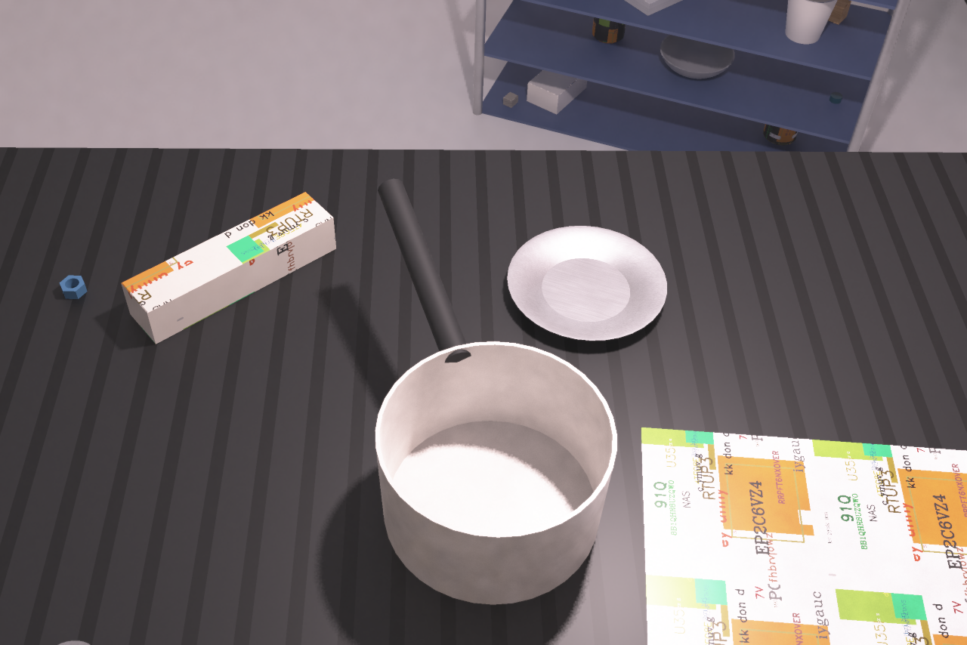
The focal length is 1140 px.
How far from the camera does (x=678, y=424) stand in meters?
0.93

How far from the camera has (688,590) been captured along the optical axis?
82.9cm

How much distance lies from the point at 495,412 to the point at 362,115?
1517mm

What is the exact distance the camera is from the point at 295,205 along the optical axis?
3.395ft

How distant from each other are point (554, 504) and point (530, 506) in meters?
0.02

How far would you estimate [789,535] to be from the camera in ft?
2.83

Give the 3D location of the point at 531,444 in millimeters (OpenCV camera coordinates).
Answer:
(38, 97, 908)

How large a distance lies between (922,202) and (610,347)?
1.245 feet

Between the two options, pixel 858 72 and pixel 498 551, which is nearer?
pixel 498 551

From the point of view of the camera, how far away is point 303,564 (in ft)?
2.74

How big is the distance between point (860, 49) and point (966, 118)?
48.5 cm

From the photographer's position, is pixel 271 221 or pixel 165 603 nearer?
pixel 165 603

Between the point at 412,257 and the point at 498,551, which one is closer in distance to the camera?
the point at 498,551

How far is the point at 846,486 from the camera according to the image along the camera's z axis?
89.5 centimetres

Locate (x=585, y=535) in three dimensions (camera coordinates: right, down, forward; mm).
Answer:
(71, 150, 801)

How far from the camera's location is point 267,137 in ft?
7.45

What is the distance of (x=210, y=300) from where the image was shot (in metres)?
0.98
